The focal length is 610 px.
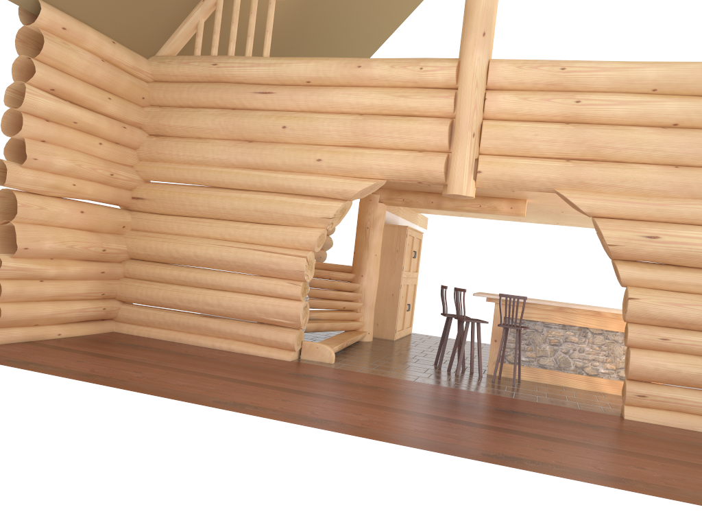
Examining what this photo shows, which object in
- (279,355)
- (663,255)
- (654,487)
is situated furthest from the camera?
(279,355)

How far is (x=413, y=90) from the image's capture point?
339 inches

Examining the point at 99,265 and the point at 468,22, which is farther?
the point at 99,265

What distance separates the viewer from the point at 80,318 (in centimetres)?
898

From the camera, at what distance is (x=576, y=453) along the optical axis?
5.70 meters

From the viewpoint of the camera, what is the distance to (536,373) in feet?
31.1

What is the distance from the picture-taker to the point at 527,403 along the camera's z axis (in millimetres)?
7766

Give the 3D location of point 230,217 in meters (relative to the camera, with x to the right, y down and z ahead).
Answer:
(-1.86, -0.70, 9.39)

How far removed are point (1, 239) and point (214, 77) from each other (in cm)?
388

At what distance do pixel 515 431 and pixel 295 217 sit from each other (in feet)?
14.6

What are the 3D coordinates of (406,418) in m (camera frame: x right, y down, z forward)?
(0.58, 1.60, 6.29)

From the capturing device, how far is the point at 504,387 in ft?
28.5

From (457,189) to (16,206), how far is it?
596cm

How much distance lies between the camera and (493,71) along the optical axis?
8.18 meters

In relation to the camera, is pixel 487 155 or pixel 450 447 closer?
pixel 450 447

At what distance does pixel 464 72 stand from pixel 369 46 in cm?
702

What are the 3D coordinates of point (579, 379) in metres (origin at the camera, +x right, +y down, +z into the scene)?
(3.49, 1.78, 9.29)

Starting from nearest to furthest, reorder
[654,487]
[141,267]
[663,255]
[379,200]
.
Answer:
[654,487] → [663,255] → [141,267] → [379,200]

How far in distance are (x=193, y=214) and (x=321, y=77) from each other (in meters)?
2.90

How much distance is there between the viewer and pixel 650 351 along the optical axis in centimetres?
756

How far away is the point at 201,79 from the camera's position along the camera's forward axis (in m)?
9.60

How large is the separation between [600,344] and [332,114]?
533 centimetres

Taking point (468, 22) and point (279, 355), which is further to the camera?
point (279, 355)
